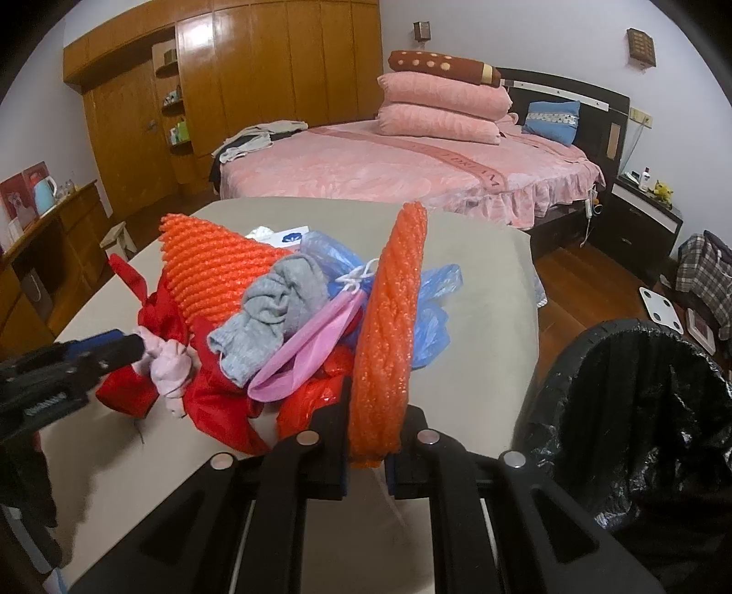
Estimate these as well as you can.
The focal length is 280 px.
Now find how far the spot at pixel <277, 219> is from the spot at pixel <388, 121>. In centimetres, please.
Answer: 109 cm
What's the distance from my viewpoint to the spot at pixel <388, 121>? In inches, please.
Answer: 44 in
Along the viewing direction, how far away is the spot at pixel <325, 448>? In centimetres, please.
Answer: 8 cm
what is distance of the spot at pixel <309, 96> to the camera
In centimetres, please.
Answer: 238 cm
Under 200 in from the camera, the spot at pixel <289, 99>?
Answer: Yes
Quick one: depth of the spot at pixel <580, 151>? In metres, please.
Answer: 1.13 m
